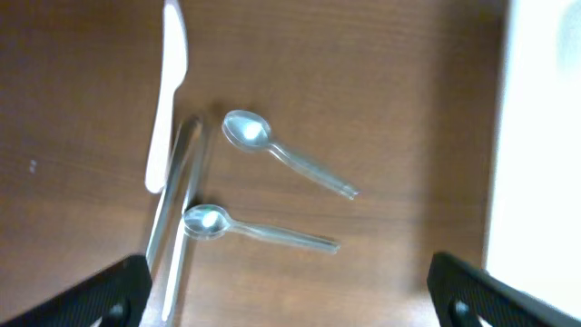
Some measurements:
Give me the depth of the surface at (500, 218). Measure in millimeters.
259 millimeters
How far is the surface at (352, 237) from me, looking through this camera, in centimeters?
27 centimeters
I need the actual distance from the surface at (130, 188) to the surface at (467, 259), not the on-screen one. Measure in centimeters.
32 centimeters
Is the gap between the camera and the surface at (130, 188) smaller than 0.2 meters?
no
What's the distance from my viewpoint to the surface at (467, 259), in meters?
0.26 meters
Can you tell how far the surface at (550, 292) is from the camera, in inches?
10 inches
